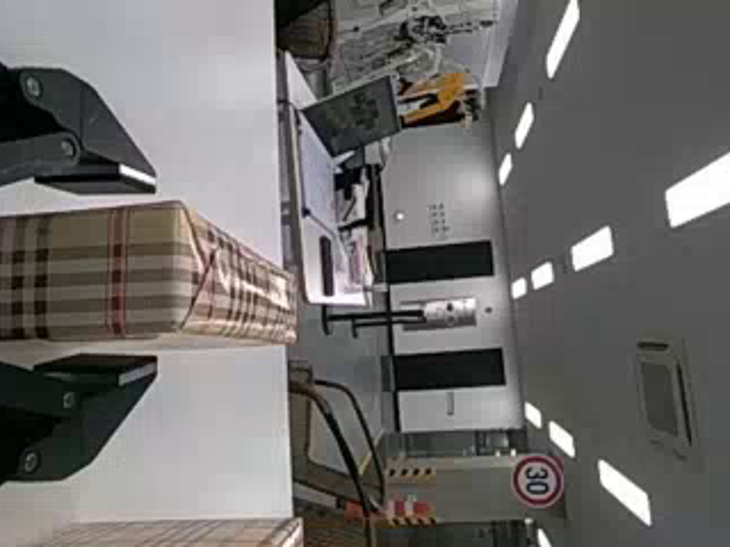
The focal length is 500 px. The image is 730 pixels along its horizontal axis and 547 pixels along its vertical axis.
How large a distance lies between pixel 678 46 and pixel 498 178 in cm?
584.4

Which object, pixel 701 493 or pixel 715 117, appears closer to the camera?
pixel 715 117

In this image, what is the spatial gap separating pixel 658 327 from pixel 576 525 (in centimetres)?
391.7

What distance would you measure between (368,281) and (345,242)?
13.43 inches

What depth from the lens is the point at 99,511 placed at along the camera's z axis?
0.847 ft

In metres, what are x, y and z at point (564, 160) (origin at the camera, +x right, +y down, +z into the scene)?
(2.321, -1.317, 5.763)

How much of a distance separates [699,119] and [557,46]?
2.930 meters

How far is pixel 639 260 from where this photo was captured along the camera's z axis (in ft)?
13.157

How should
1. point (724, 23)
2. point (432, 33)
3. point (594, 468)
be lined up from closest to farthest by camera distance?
point (724, 23)
point (432, 33)
point (594, 468)

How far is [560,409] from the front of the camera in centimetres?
671.0

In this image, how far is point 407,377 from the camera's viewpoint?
950.0 centimetres

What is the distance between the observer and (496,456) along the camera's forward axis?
7619 millimetres

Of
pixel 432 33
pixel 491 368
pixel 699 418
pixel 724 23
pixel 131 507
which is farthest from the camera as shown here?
pixel 491 368

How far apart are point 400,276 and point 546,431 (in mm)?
3683

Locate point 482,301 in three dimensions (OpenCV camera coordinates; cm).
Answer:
(219.0, 53.4, 928.5)

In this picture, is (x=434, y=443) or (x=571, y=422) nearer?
(x=571, y=422)

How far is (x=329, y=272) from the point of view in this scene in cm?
133.7

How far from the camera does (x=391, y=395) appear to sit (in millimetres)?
9574

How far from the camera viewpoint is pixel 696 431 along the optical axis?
3339 mm

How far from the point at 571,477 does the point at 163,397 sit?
282.25 inches

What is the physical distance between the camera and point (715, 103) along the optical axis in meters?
2.875

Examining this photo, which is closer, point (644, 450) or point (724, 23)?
point (724, 23)

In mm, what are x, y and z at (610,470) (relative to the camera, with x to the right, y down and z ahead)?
(2486, 2005, 5019)
